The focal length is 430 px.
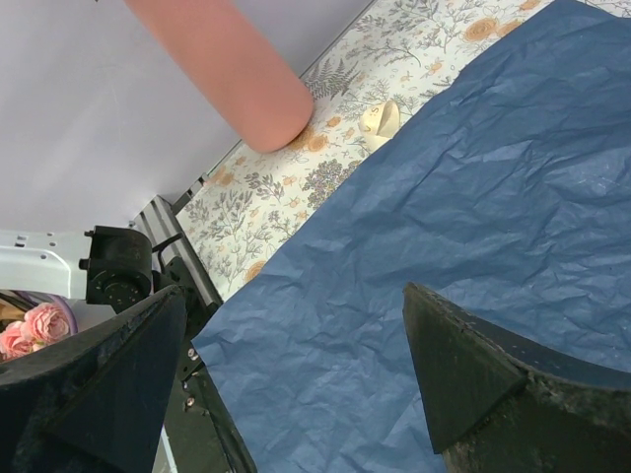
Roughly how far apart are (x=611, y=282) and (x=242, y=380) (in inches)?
13.00

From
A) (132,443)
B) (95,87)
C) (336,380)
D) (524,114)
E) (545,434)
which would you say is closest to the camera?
(545,434)

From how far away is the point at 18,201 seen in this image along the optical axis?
676mm

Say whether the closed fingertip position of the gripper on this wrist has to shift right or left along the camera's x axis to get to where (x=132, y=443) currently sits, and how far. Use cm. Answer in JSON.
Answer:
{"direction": "left", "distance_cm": 3.6}

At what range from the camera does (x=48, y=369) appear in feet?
0.24

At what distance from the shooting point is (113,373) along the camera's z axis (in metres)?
0.09

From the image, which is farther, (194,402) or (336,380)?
(194,402)

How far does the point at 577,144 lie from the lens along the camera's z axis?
36.4 cm

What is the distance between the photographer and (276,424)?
38.7 centimetres

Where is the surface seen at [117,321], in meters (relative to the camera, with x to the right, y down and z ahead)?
(-0.049, 0.021, 0.104)

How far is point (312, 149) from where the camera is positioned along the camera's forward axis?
0.59 meters

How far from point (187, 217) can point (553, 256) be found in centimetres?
52.6

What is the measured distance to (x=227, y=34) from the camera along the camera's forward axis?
20.40 inches

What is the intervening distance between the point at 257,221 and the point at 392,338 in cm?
27.0

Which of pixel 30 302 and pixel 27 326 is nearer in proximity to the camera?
pixel 27 326

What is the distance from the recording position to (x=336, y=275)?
1.453 feet

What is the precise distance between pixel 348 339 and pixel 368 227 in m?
0.12

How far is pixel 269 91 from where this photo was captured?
1.871ft

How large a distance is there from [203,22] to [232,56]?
0.05 meters

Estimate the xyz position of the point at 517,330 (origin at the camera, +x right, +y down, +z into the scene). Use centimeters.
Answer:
(15.0, 7.0, 32.3)

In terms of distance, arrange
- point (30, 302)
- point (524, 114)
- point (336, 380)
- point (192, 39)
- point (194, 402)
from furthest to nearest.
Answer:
point (30, 302), point (192, 39), point (194, 402), point (524, 114), point (336, 380)

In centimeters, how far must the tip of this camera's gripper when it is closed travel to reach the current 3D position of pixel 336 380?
26.0

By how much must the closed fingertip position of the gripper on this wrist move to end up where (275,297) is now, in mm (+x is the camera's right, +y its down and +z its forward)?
(-36, 46, 315)

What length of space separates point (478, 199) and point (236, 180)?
14.97 inches

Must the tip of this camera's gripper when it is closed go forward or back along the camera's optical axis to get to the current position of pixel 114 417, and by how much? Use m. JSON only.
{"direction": "back", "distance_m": 0.059}

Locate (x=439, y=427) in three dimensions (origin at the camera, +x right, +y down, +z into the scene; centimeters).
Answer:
(3.3, 5.1, 11.5)
